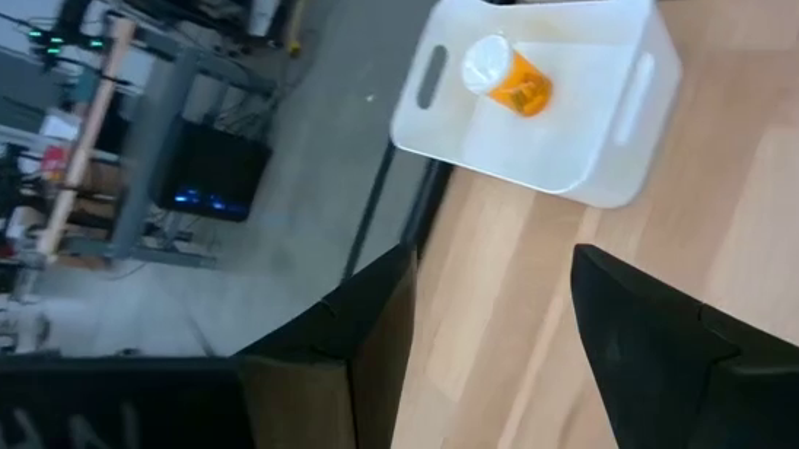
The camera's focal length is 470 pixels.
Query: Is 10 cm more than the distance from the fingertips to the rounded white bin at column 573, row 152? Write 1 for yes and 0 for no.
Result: 0
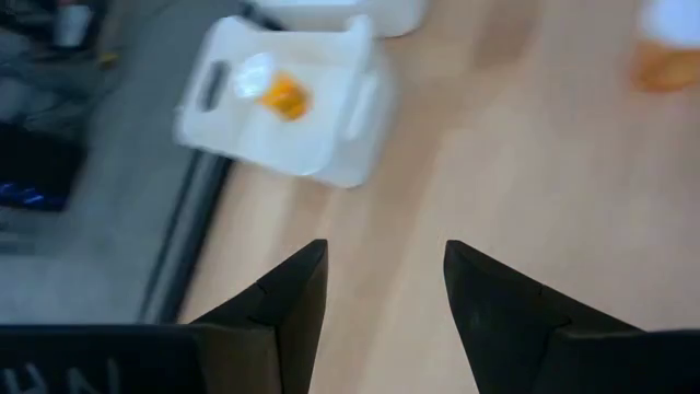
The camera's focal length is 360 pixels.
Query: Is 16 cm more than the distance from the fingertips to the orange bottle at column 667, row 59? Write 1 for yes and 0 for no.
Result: 0
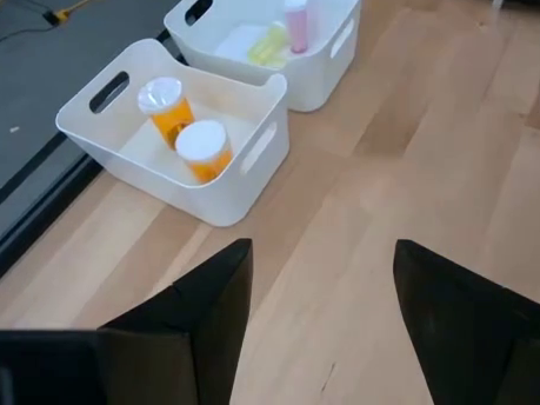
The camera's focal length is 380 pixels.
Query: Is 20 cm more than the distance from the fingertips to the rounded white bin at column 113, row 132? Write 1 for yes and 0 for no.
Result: 0
